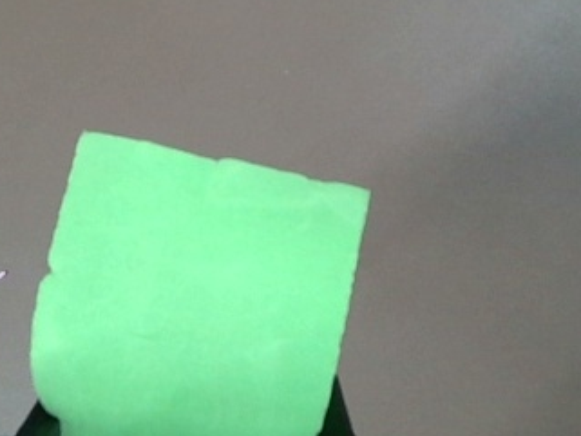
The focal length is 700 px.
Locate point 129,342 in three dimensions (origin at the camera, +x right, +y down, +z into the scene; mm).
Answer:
(-30, 23, 129)

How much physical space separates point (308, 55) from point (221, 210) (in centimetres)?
34.1

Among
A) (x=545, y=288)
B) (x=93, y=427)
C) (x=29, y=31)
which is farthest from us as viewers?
(x=29, y=31)

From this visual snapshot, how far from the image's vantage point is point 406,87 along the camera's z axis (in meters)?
0.45

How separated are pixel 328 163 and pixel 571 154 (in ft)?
0.49

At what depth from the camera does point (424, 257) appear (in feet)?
1.46

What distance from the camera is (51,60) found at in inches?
18.45

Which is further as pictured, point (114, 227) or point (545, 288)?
point (545, 288)

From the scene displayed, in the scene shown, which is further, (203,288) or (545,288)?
(545,288)

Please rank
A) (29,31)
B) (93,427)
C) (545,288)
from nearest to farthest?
(93,427) < (545,288) < (29,31)

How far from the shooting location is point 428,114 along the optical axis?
1.474 feet

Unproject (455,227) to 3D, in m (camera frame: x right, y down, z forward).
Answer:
(0.101, 0.005, 0.445)

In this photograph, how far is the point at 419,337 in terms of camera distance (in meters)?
0.44

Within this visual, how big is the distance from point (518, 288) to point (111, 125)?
11.02 inches

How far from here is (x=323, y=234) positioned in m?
0.13

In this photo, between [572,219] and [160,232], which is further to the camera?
[572,219]

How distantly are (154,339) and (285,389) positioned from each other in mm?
25

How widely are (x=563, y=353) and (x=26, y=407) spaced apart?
0.34 metres

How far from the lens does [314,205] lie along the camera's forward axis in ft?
0.44

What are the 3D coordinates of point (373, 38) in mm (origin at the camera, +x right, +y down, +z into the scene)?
(54, -117, 454)

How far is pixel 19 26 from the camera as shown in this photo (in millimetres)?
471

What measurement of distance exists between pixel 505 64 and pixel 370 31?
0.287ft

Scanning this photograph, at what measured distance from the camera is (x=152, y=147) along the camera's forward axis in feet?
0.45
